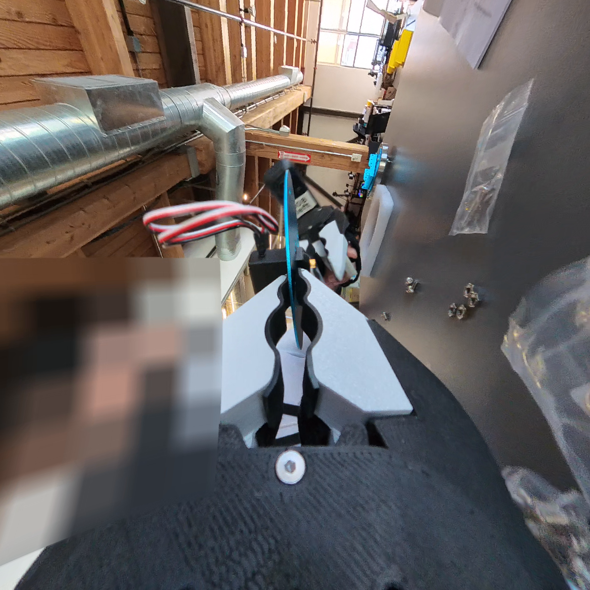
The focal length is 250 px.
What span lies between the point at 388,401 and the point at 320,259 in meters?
0.271

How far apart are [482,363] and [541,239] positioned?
0.054m

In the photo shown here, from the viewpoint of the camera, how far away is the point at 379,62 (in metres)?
4.968

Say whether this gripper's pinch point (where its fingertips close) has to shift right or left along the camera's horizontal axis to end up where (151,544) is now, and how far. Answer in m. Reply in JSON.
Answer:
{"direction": "left", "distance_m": 0.022}

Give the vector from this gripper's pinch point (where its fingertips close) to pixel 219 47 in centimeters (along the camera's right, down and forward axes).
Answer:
(-101.8, -335.0, 320.6)

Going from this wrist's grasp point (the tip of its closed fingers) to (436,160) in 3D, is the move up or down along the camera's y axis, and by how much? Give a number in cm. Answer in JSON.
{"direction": "up", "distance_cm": 10.0}

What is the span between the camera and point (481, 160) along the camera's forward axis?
0.448ft

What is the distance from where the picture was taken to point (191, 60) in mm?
2717

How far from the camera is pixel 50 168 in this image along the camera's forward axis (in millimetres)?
1292

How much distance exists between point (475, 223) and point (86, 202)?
226.9cm

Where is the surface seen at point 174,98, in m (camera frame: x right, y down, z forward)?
(-1.056, -1.714, 2.162)

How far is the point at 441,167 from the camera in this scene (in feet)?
0.646

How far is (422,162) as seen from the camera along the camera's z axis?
0.810ft

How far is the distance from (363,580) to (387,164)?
488 millimetres

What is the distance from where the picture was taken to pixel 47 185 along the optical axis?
1.327 metres

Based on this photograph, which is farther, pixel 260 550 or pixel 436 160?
pixel 436 160

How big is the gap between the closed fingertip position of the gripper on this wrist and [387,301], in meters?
0.157

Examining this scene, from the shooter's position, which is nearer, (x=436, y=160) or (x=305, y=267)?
(x=305, y=267)

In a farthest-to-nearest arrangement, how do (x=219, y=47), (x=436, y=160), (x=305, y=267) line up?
1. (x=219, y=47)
2. (x=436, y=160)
3. (x=305, y=267)

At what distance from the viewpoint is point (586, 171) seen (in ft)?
0.260

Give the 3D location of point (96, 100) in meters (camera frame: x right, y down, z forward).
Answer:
(-1.160, -1.138, 1.447)

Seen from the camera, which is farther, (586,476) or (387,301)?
(387,301)

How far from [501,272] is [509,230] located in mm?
18

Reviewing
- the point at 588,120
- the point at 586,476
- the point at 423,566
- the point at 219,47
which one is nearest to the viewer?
the point at 423,566

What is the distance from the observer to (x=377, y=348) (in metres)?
0.083

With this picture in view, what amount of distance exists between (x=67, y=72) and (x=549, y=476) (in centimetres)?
310.7

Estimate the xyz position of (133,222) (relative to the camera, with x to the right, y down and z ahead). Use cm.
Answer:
(-185.5, -83.0, 283.8)
